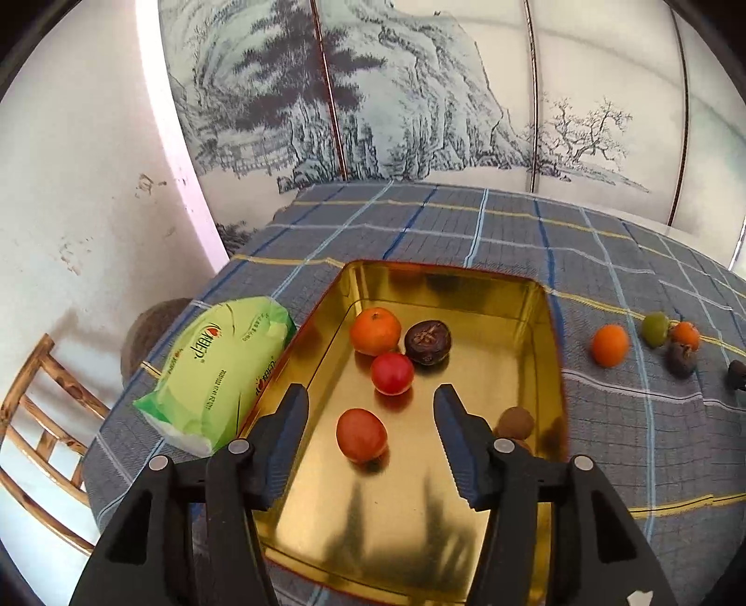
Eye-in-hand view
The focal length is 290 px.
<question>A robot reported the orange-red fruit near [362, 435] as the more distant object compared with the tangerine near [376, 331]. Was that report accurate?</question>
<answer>no</answer>
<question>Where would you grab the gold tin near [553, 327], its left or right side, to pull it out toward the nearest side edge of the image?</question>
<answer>right</answer>
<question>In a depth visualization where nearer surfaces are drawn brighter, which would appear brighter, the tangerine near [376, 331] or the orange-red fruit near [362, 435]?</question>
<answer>the orange-red fruit</answer>
